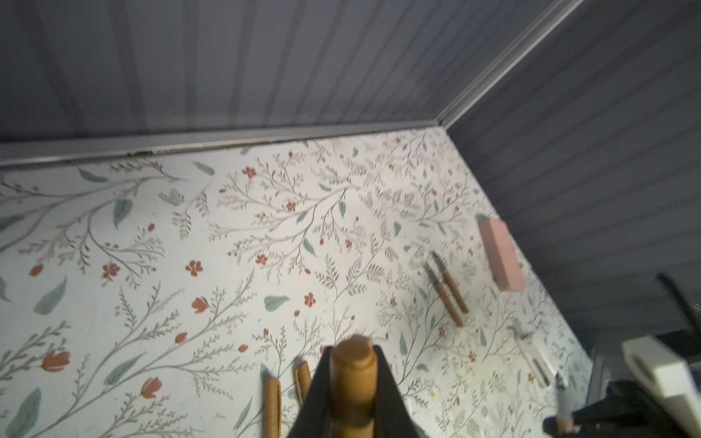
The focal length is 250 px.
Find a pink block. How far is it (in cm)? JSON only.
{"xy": [509, 279], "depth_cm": 53.4}
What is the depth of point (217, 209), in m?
0.316
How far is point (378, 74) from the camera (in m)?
0.457
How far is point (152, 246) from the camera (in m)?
0.266
